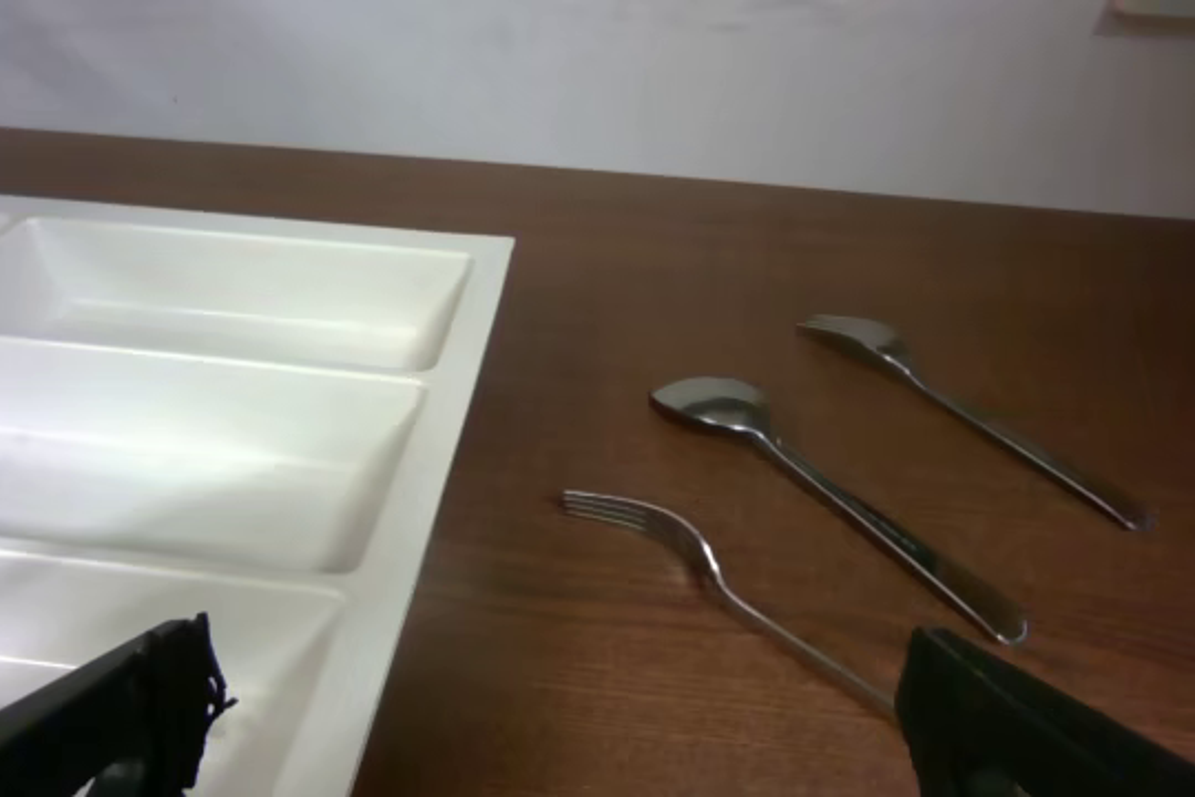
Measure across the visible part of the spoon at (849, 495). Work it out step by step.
True size ≈ 17.8 cm
Endpoints: (679, 381), (1024, 614)
Size in pixels = √((1024 - 679)² + (614 - 381)²) = 416 px
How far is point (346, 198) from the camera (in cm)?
53.7
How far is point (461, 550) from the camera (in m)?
0.292
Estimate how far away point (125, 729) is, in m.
0.076
